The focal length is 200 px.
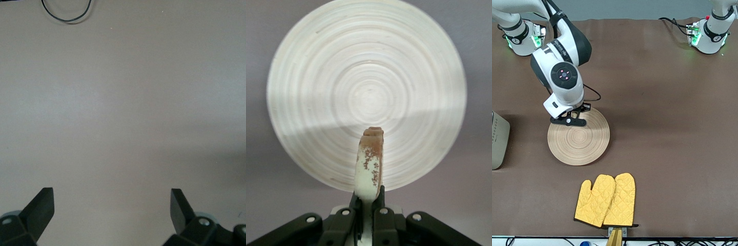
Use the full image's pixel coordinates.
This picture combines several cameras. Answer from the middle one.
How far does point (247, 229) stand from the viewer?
0.394m

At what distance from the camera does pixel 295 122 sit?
12.39 inches

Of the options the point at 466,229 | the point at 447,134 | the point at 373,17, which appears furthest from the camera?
the point at 466,229

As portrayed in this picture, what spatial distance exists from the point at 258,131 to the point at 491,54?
425 millimetres

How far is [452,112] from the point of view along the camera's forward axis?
31.8 centimetres

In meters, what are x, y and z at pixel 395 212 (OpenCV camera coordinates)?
(0.017, 0.057, 0.125)

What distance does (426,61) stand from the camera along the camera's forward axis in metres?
0.306

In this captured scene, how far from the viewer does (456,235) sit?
0.091 meters

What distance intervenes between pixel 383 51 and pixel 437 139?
0.168m

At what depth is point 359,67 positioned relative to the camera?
31.6 cm

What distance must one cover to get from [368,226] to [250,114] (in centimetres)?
29.7

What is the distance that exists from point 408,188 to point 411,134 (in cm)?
12.3

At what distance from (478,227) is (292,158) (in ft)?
1.375

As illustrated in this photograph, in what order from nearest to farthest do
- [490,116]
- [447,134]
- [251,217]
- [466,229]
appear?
1. [447,134]
2. [490,116]
3. [251,217]
4. [466,229]

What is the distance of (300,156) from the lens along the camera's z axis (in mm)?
320

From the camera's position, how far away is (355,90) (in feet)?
1.072

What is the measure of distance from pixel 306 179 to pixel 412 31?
31.2cm

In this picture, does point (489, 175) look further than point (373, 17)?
Yes

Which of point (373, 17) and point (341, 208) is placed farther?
point (373, 17)

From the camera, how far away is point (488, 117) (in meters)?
0.362

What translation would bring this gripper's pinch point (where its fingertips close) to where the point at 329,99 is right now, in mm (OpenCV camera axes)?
(-64, -99, 160)

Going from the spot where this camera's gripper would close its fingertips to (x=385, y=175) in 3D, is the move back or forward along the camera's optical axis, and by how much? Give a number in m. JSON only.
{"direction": "forward", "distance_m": 0.180}

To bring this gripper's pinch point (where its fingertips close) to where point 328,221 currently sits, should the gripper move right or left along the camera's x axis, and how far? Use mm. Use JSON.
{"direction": "left", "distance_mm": 23}

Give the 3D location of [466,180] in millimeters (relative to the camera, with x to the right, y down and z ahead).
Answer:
(202, 118, 393)

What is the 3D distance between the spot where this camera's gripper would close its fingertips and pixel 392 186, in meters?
0.188

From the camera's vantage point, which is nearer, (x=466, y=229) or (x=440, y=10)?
(x=440, y=10)

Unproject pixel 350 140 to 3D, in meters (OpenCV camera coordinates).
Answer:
(-0.031, 0.029, 0.343)
